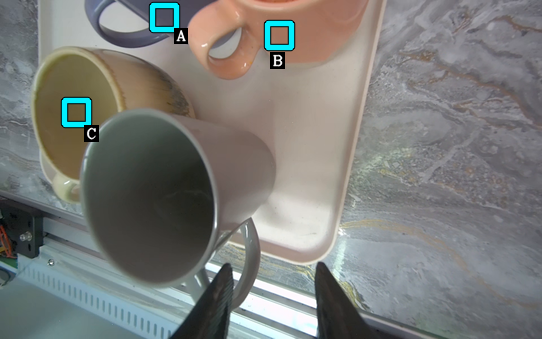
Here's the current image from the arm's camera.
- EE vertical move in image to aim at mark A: Up
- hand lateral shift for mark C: Left by 0.15 metres
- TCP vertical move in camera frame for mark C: Up
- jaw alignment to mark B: Right by 0.01 metres, up by 0.10 metres
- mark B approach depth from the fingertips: 0.06 metres
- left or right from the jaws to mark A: Left
